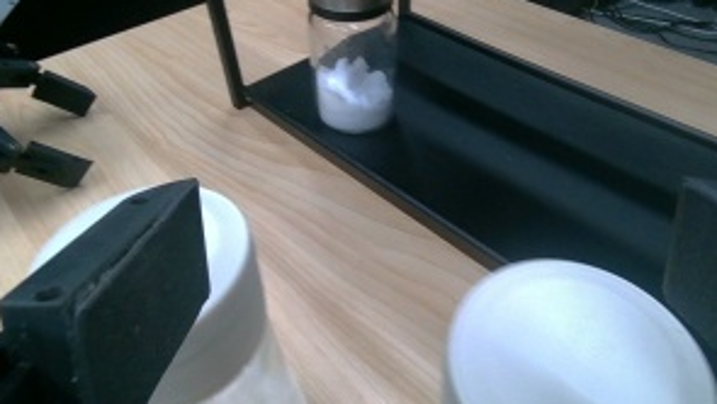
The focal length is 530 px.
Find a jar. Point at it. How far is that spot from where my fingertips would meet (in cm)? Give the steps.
Where the fingertips would meet: pixel (425, 204), depth: about 11.2 cm
Jar: pixel (353, 57), depth: about 33.3 cm
Ahead = object depth - fingertip depth = 33.3 - 11.2 = 22.1 cm
Right of the fingertips: about -2.7 cm
Down from the fingertips: about -7.6 cm
Total distance = sqrt(ahead^2 + right^2 + down^2) = sqrt(22.1^2 + (-2.7)^2 + (-7.6)^2) = 23.5 cm
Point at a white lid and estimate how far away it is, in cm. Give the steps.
Position in the image: (579, 376)
Opposite edges: (448, 357), (703, 357)
Size in pixels = 703 - 448 = 255 px
True size: about 5.4 cm
Distance from the camera = focal length * true size / size in pixels = 530 * 5.4 / 255 = 11.2 cm
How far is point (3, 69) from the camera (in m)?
0.358
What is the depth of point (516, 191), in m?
0.327
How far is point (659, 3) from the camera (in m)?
2.120
